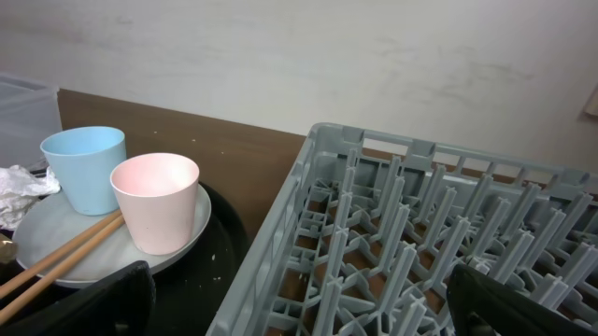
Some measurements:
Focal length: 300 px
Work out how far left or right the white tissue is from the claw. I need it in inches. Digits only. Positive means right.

-11.6

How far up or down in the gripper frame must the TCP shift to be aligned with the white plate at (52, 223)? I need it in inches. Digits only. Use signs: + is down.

4.7

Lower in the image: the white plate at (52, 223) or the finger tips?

the finger tips

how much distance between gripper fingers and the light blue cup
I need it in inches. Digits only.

11.9

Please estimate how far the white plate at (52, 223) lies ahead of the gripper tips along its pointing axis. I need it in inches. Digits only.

7.7

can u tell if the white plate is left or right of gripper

left

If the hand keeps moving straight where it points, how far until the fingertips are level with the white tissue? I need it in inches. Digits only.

8.2

